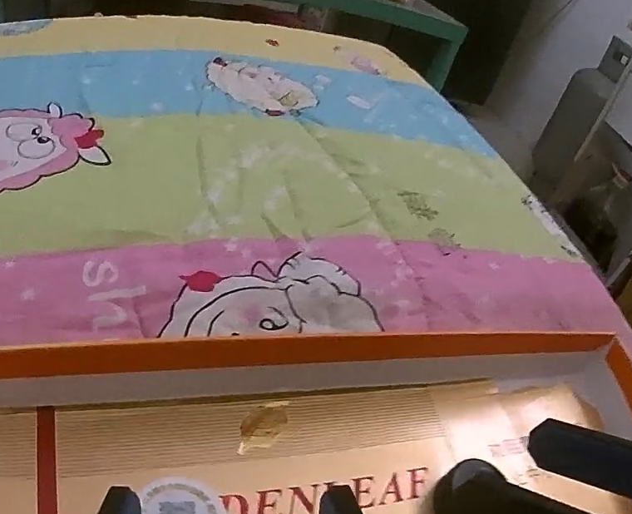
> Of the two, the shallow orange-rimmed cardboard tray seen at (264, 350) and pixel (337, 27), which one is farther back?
Pixel (337, 27), it's more distant.
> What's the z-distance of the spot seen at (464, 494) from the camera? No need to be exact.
It's about 15 cm away.
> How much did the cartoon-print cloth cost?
I can't tell from the photo how much the cloth cost.
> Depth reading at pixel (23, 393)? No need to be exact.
The depth is 14 cm.
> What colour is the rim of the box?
The rim of the box is orange.
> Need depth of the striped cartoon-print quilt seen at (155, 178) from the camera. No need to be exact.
It's about 26 cm away.
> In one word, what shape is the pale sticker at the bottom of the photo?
Round
